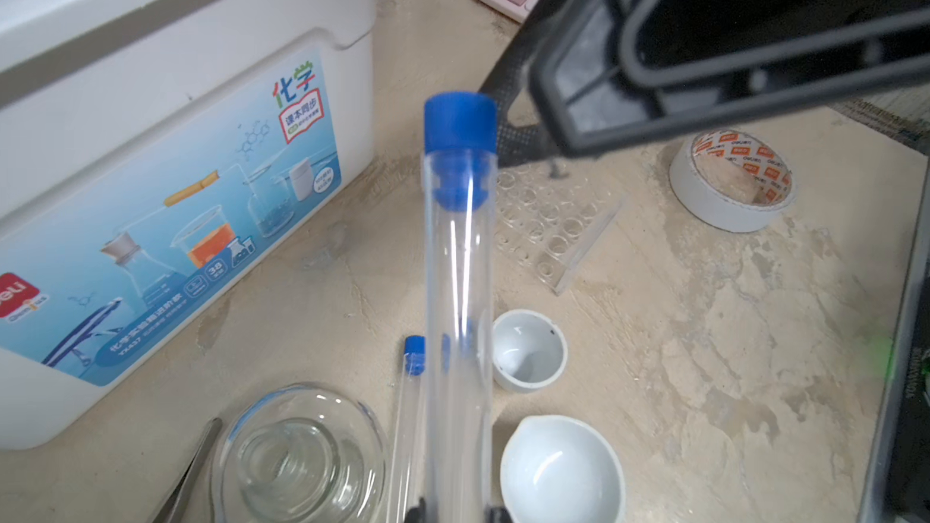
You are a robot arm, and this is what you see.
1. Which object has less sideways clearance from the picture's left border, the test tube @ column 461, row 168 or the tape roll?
the test tube
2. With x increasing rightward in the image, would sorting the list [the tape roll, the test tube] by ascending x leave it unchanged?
no
